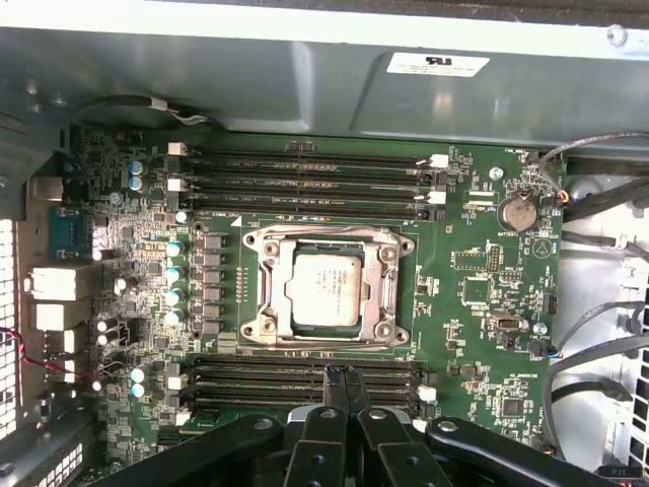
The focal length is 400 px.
1. How far away from the viewer does the green motherboard at pixel column 477, row 305 sit? Report lengths in centimeters.
Approximately 25.2 cm
2. Is the spot at column 528, row 252 less than 50 cm out from the lens? (Y/N)
Y
3. Could you estimate how far the cpu at pixel column 322, row 288 is from the camera? Report lengths in centimeters.
Approximately 24.1 cm
